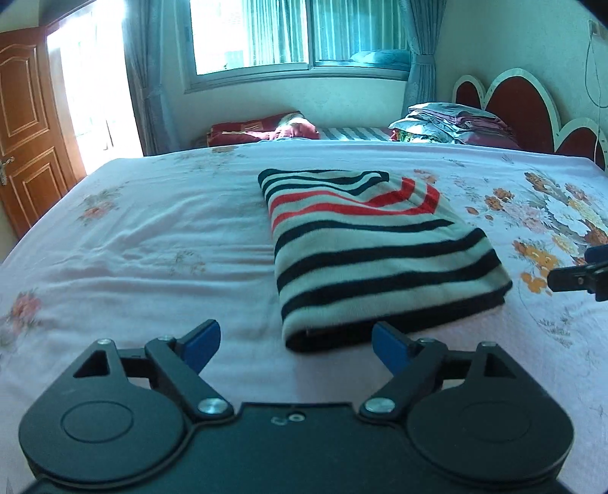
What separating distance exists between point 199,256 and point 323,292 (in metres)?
0.166

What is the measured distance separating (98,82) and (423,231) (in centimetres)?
393.4

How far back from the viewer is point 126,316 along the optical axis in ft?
0.763

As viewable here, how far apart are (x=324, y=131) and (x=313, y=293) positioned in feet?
5.772

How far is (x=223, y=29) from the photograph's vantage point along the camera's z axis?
1438mm

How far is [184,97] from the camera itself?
1568mm

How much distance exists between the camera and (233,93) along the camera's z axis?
162.2cm

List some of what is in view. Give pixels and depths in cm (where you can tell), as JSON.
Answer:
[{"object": "bed", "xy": [151, 247], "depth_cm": 31.8}, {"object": "sweater", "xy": [376, 250], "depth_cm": 23.8}, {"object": "window", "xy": [296, 34]}]

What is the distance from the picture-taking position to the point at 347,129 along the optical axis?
176.4 cm

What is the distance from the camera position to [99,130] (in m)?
2.683

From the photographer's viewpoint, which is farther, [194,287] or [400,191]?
[400,191]

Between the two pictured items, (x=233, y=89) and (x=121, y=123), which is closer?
(x=233, y=89)

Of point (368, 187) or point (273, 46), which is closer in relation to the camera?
point (368, 187)

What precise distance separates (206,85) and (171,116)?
12.45 inches

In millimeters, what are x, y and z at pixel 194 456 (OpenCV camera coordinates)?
(-20, 40, 43)

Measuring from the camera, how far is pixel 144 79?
133.0 centimetres

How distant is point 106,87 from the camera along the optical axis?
94.00 inches

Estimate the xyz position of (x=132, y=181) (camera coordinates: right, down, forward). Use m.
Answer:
(-0.323, -0.150, 0.472)
